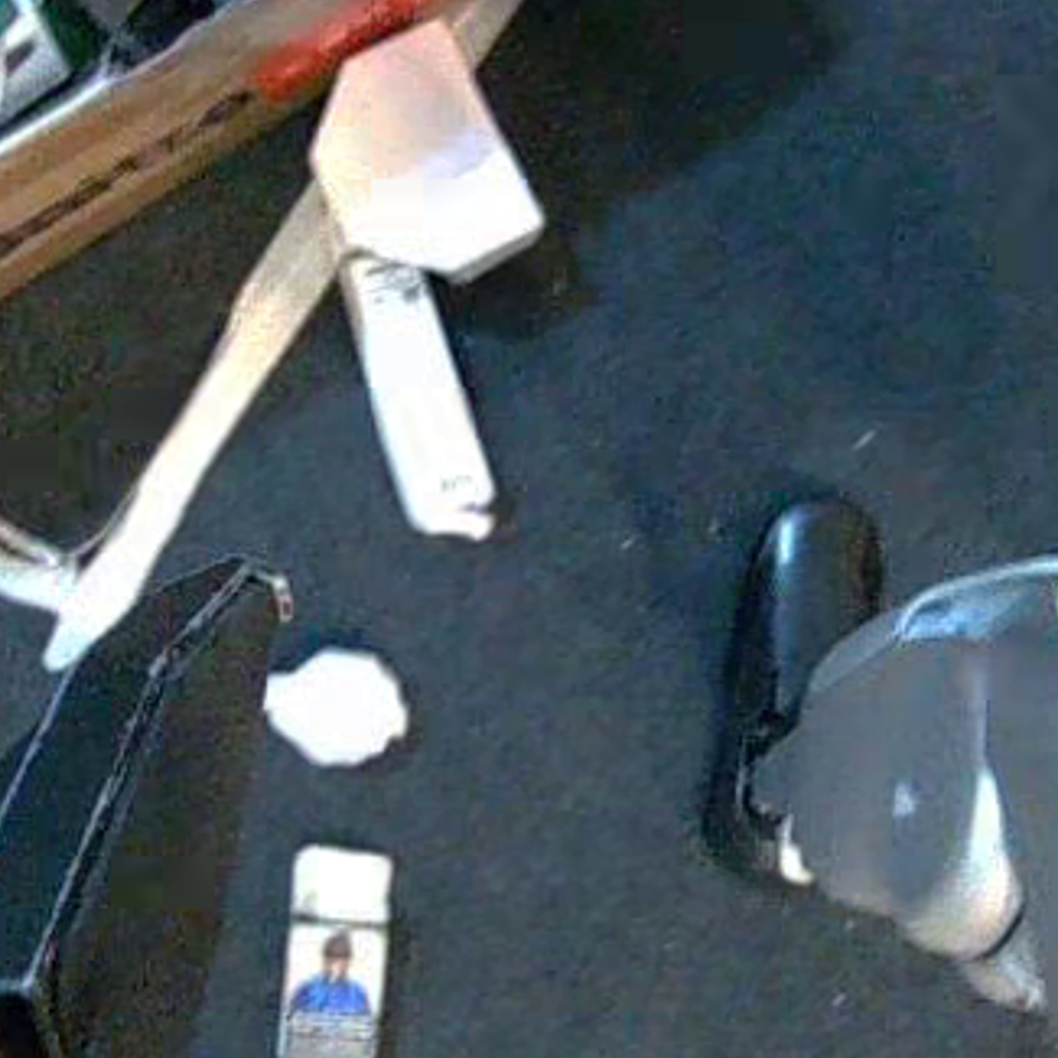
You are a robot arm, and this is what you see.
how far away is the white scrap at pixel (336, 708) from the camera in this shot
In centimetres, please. 63.3cm
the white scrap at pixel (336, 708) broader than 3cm yes
